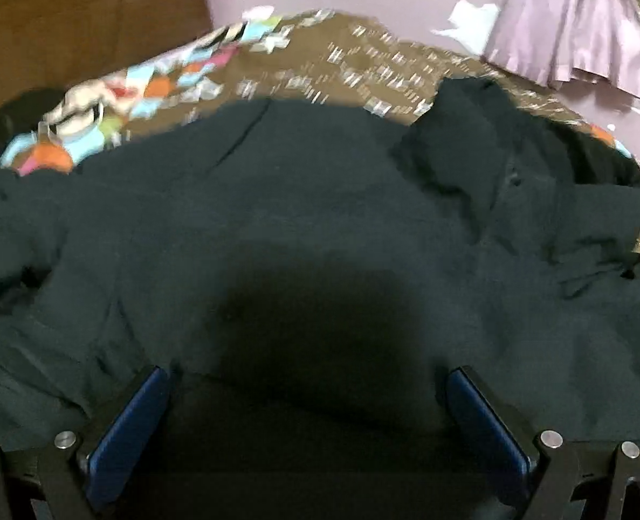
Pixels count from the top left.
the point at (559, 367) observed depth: 13.3 cm
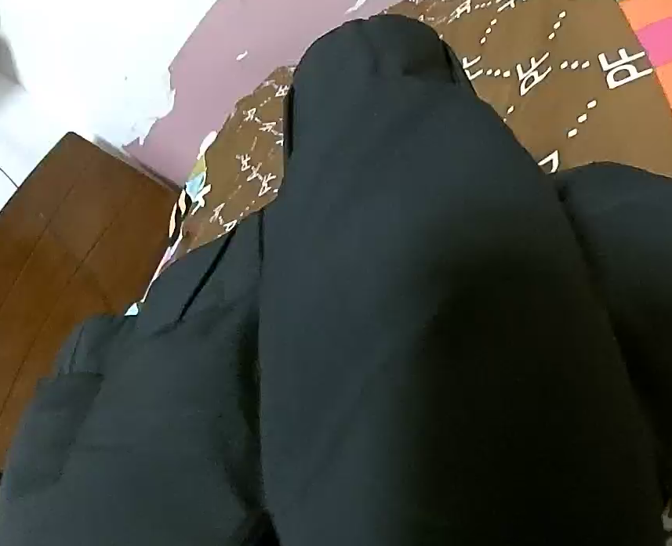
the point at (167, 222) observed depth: 145.8 cm
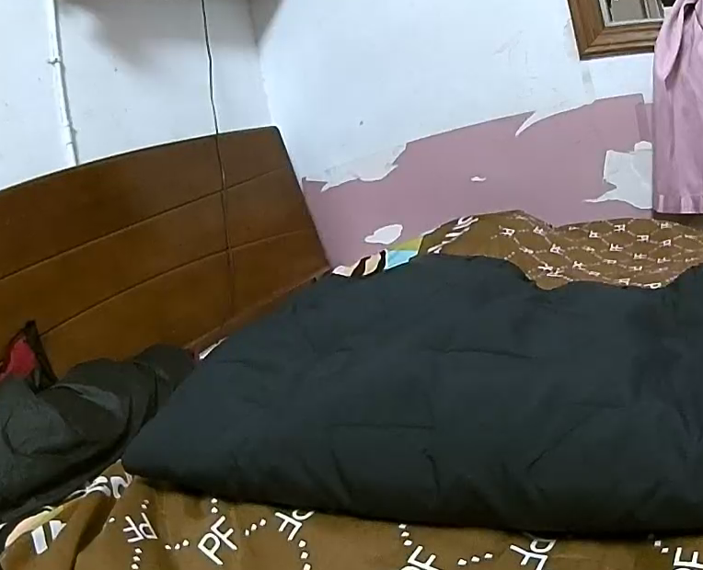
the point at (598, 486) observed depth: 28.1 cm
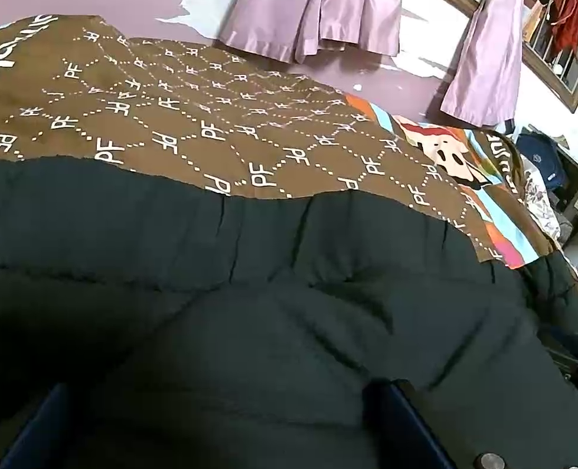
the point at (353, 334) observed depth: 13.2 cm
